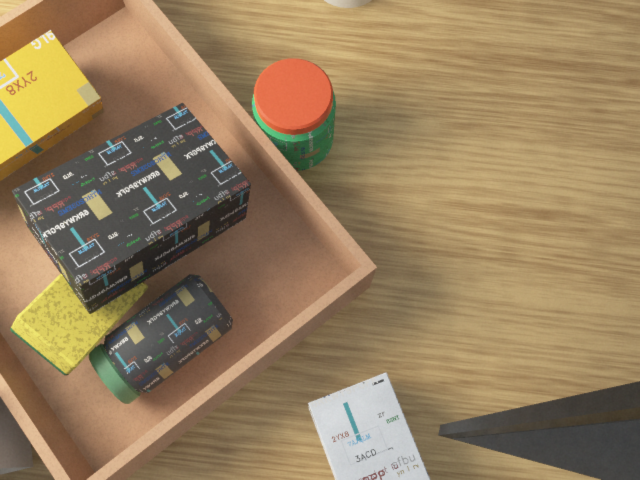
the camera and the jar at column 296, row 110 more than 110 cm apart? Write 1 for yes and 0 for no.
0
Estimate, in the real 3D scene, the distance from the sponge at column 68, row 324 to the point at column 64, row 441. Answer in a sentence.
A straight line from the sponge at column 68, row 324 to the point at column 64, row 441 would be 10.5 cm long.
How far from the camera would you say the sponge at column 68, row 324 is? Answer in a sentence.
The distance between the lens and the sponge at column 68, row 324 is 56.9 cm.
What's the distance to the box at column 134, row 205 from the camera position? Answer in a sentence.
The distance between the lens and the box at column 134, row 205 is 55.9 cm.
